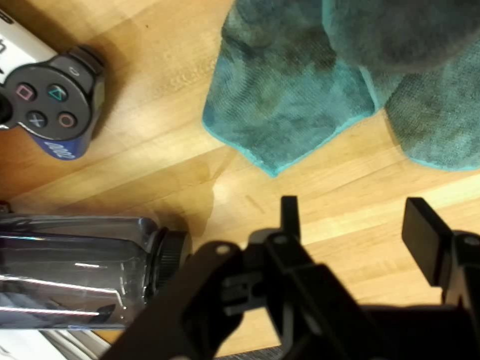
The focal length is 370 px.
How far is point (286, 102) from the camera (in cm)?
23.6
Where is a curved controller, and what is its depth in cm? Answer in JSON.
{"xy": [50, 100], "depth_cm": 21.3}
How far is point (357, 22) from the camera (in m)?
0.112
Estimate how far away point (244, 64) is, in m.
0.221
